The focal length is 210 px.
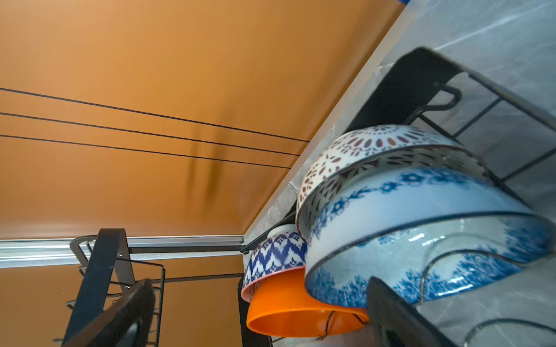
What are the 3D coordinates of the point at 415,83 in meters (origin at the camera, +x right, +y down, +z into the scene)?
(0.091, -0.057, 0.152)

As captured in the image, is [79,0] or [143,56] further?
[143,56]

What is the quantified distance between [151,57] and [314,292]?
25.9cm

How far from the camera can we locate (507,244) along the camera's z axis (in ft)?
0.416

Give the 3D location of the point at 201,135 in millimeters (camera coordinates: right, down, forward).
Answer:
(-117, -55, 317)

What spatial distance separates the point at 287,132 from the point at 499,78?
0.782 ft

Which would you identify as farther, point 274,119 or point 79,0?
point 274,119

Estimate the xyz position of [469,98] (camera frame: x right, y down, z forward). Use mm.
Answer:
(137, -51, 166)

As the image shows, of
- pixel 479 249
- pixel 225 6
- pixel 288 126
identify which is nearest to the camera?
pixel 479 249

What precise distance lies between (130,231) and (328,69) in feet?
1.794

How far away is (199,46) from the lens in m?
0.221

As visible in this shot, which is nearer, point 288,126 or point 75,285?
point 288,126

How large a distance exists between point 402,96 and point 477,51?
6.3cm

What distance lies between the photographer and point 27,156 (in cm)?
27.5

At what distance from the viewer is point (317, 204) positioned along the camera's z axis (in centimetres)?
13.7

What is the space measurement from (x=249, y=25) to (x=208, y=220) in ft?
1.440

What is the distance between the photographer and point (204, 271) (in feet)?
1.941

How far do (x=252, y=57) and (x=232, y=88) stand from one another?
0.045 metres

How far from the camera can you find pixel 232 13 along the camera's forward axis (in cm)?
20.5

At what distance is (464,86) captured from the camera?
0.556 ft

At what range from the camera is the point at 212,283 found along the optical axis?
0.586m

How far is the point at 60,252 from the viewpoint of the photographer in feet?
1.498

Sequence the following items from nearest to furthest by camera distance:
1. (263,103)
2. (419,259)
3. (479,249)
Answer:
(479,249) < (419,259) < (263,103)
